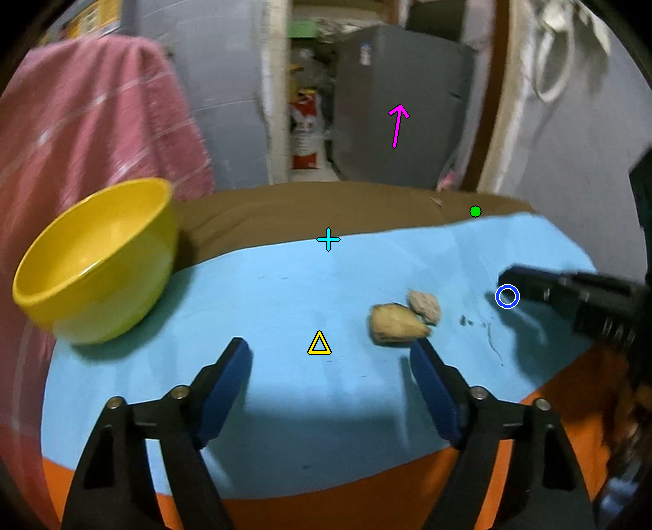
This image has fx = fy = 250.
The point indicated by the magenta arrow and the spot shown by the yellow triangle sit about 1020 mm from each other.
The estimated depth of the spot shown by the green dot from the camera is 197 mm.
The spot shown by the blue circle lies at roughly 149 mm from the camera.
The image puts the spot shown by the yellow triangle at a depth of 126 mm.
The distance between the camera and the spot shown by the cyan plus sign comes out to 173 mm.
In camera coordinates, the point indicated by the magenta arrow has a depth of 802 mm.
